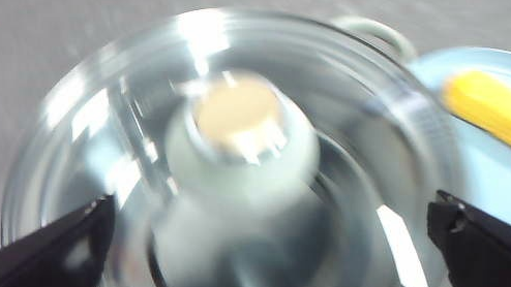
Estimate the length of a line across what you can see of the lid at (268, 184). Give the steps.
Real size ≈ 24.5 cm
Edges: (7, 182), (461, 186)
Apparent size = √((461 − 7)² + (186 − 182)²) = 454 px
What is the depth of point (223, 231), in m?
0.339
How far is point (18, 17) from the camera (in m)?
0.508
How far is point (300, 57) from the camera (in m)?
0.315
